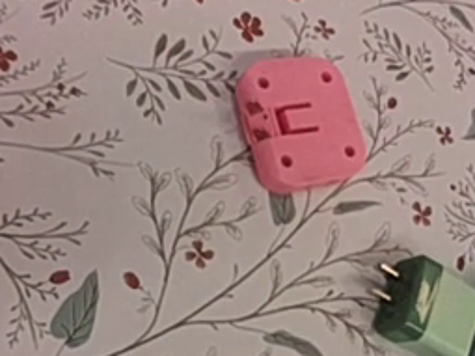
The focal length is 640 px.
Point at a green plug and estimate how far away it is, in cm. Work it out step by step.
Position in the image: (431, 306)
Endpoints: (414, 354), (437, 264)
Apparent size = √((437 - 414)² + (354 - 264)²) = 93 px
Real size ≈ 4.5 cm
Depth = focal length × real size / apparent size = 640 × 4.5 / 93 = 31.0 cm
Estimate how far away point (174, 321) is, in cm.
27.0
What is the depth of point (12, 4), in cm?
26.4
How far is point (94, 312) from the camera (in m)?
0.256
